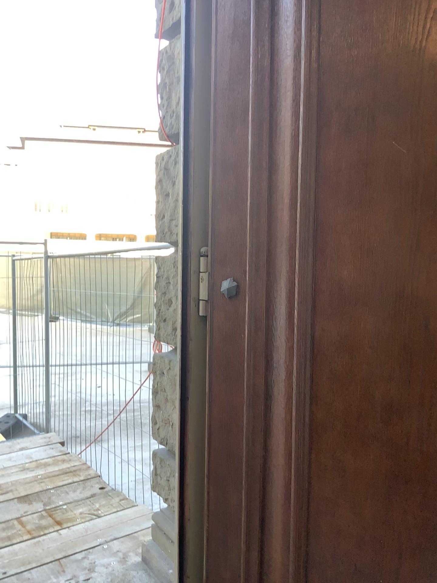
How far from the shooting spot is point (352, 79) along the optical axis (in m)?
1.35

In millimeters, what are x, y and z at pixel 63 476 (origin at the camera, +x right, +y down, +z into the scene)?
(-1122, 1391, 3543)

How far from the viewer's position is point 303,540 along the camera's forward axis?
1441mm

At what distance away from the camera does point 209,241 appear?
1595 mm

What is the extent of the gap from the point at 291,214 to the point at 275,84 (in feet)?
1.28

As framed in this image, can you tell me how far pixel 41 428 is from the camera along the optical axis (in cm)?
455

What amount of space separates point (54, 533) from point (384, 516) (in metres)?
2.23

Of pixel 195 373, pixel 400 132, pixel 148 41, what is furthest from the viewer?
pixel 148 41

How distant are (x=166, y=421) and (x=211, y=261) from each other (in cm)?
113

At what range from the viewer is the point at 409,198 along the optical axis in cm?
128

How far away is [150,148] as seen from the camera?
2471mm

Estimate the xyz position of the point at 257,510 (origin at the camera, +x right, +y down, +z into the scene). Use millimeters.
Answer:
(124, 704, 1521)

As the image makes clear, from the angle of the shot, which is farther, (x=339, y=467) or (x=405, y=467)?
(x=339, y=467)

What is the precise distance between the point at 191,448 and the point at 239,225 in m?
0.78

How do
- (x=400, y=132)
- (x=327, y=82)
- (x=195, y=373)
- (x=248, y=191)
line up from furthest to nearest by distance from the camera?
(x=195, y=373), (x=248, y=191), (x=327, y=82), (x=400, y=132)

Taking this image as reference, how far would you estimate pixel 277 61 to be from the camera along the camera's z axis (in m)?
1.43

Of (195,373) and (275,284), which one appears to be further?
(195,373)

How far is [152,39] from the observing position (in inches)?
94.6

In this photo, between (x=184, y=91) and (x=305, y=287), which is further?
(x=184, y=91)

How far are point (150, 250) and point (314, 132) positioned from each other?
50.7 inches

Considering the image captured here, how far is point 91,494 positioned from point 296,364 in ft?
8.04

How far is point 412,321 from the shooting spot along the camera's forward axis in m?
1.29

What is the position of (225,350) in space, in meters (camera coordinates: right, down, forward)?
(0.03, 0.21, 1.57)
